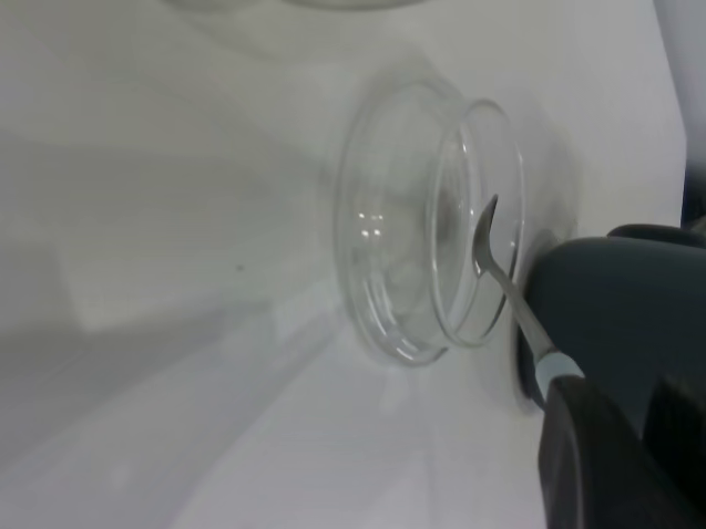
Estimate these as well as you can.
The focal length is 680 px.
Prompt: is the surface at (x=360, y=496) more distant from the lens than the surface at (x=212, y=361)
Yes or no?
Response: yes

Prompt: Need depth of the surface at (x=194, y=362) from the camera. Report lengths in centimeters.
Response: 14.8 cm.

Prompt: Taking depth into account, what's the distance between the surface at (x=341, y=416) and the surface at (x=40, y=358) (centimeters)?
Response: I get 10.0 cm.

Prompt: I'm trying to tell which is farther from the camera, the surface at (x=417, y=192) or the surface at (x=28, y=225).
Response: The surface at (x=417, y=192) is the more distant one.

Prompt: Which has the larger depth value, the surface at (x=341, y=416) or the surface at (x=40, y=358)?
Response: The surface at (x=341, y=416) lies farther out.

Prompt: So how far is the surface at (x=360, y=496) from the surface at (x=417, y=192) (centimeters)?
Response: I get 10.0 cm.

